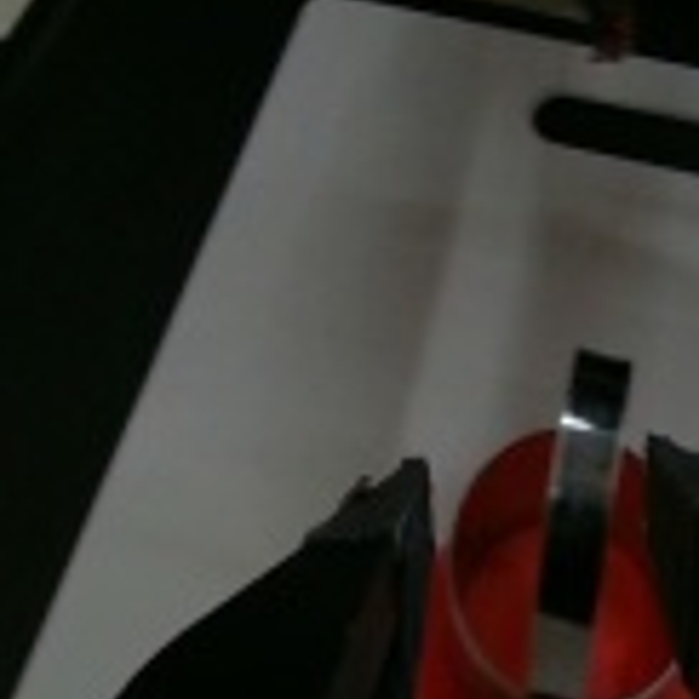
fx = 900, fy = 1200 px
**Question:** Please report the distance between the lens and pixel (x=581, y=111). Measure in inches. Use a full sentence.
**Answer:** From the lens, pixel (x=581, y=111) is about 13.0 inches away.

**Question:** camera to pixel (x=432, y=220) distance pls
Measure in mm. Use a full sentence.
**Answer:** Measured from the camera, pixel (x=432, y=220) is 310 millimeters away.

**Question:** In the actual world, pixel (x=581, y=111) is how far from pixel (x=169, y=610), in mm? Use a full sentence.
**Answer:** A straight line from pixel (x=581, y=111) to pixel (x=169, y=610) would be 197 millimeters long.

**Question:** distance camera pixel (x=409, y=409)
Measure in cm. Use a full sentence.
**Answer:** Pixel (x=409, y=409) lies at roughly 27.2 centimeters from the camera.

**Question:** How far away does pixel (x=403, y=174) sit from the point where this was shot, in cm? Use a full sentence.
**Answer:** Looking through the camera, pixel (x=403, y=174) is about 32.3 centimeters away.

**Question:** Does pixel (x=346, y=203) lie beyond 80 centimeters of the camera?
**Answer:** No.

